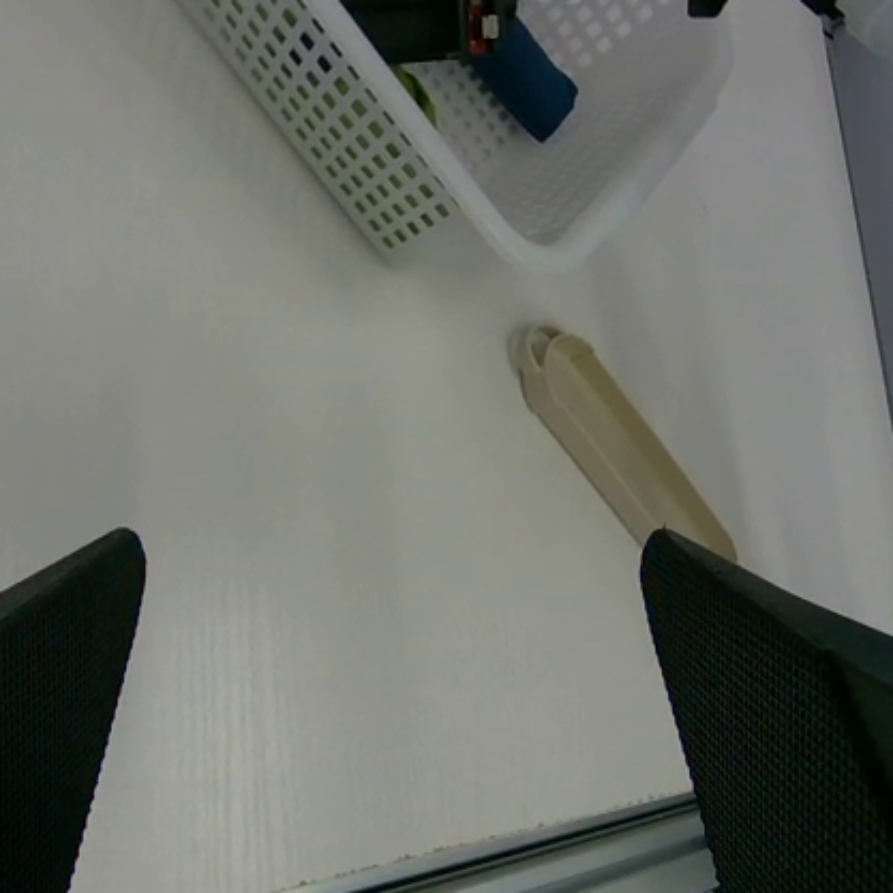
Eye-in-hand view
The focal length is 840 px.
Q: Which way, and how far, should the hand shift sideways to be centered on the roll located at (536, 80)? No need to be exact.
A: That's 8 cm right.
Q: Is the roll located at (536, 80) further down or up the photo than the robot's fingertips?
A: In the photo, the roll located at (536, 80) appears further up.
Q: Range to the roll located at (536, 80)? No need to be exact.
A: 47 cm, roughly.
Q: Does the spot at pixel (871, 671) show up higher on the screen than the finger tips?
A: No.
